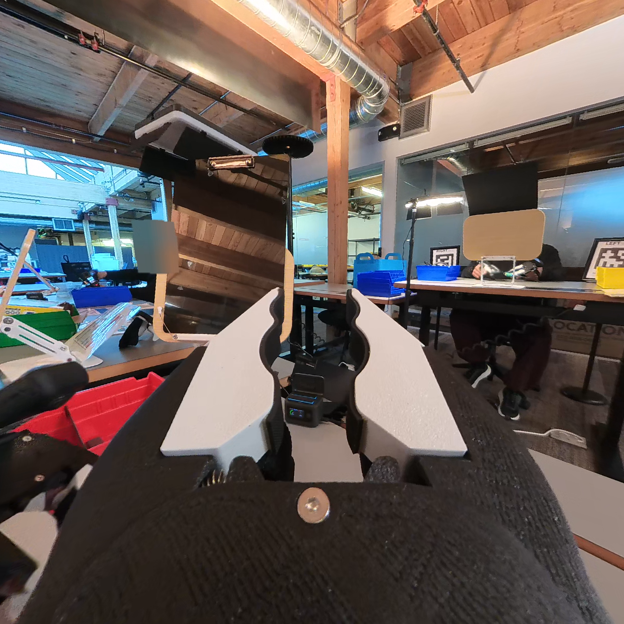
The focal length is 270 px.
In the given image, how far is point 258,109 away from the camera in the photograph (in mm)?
4107

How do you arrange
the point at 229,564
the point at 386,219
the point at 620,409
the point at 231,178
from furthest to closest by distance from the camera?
the point at 386,219
the point at 620,409
the point at 231,178
the point at 229,564

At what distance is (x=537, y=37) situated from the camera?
2.652m

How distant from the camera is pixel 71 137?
481.1cm

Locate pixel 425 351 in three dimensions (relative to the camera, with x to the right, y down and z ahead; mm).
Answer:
(38, 13, 91)

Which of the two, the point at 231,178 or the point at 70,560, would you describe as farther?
the point at 231,178

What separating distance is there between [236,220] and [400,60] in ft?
13.666

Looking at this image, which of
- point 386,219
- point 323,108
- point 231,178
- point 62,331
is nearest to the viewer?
point 231,178

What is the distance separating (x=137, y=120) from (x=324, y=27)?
4273mm

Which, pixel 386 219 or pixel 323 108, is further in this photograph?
pixel 386 219

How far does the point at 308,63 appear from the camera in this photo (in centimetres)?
266.2

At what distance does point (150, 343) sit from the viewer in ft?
2.988

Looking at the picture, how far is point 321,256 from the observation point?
16.129 feet

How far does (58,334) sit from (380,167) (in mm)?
4277

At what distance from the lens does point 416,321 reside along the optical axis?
4072 millimetres

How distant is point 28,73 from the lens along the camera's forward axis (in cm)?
364.4

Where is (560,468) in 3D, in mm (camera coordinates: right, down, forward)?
(408, 258, 439)

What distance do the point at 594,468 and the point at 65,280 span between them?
17.061ft

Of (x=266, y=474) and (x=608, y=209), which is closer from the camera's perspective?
(x=266, y=474)

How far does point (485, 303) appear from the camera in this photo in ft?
4.804

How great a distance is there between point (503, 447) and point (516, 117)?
4.133 meters

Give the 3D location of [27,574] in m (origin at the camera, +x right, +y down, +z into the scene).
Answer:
(-0.182, 0.169, 0.177)

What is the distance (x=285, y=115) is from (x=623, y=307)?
9.569ft
